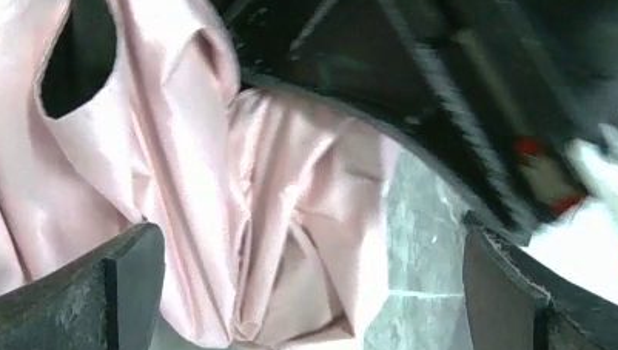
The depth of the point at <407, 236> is 374 millimeters.
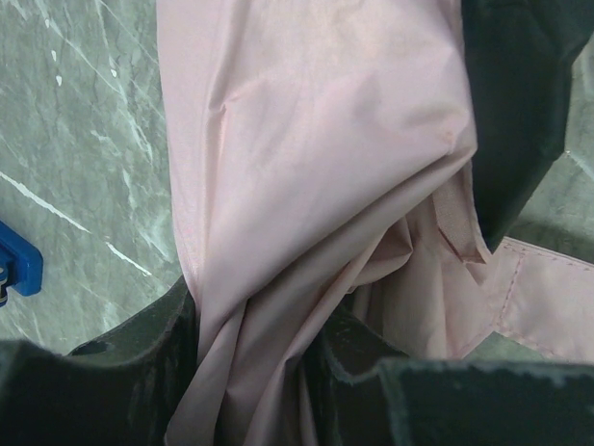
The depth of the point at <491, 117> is 78 millimeters.
